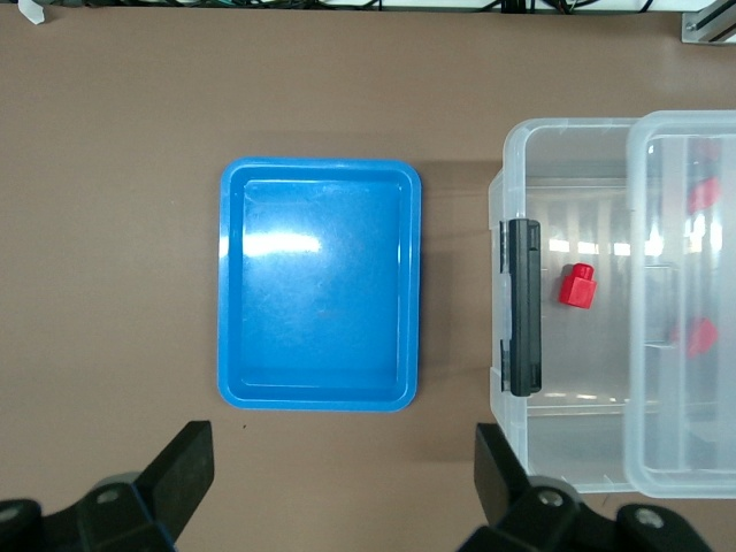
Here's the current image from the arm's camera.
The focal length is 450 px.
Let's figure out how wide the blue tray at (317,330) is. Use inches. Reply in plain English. Side to side, the width of the blue tray at (317,330) is about 10.5 in.
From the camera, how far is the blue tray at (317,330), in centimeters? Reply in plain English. The blue tray at (317,330) appears at a camera distance of 62.2 cm.
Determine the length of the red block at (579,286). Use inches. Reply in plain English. In real life, the red block at (579,286) is about 2.3 in long.
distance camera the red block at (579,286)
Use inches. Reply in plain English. From the viewpoint of this photo, the red block at (579,286) is 23.0 in away.
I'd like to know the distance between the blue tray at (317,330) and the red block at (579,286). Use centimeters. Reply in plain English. Going straight from the blue tray at (317,330) to the red block at (579,286) covers 35.5 cm.
